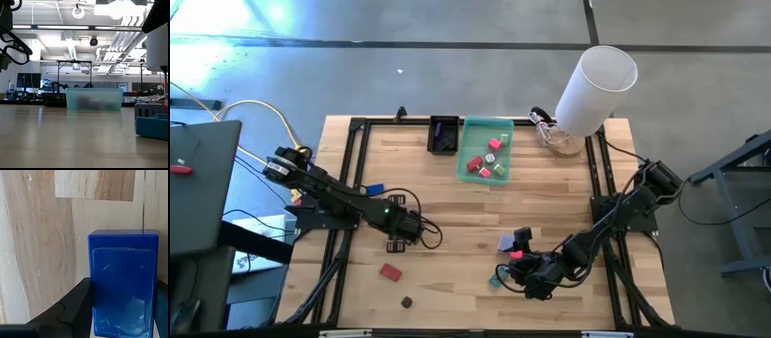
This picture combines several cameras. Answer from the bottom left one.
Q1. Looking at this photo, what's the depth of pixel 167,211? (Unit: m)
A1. Approximately 0.076 m.

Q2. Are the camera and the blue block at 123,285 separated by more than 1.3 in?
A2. Yes

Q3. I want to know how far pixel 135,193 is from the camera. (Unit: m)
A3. It's about 0.078 m away.

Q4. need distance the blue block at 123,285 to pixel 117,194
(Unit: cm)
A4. Around 4.0 cm, point to point.

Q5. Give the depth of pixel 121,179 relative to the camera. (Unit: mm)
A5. 78 mm from the camera.

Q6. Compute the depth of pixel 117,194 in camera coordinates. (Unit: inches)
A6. That's 3.2 in.

